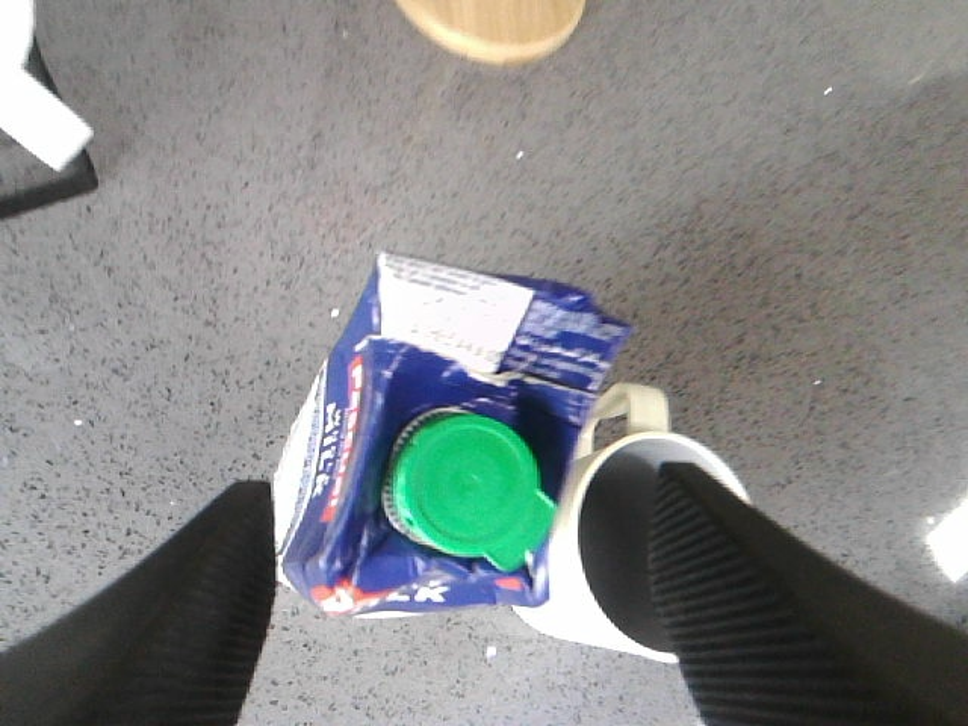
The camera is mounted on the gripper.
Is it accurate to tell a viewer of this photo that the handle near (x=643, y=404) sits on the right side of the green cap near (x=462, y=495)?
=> yes
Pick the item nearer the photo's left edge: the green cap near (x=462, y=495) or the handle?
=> the green cap
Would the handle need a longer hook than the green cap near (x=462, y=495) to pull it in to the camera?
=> yes
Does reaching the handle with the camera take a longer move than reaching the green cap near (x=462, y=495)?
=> yes
